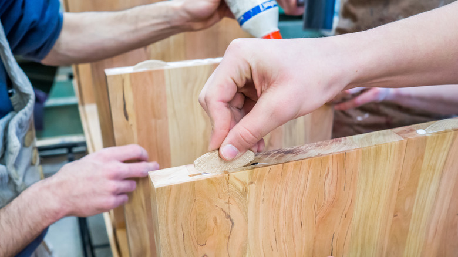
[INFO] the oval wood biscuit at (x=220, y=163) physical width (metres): 0.02
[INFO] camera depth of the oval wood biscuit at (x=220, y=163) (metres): 0.42
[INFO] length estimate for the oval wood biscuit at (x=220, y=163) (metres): 0.05
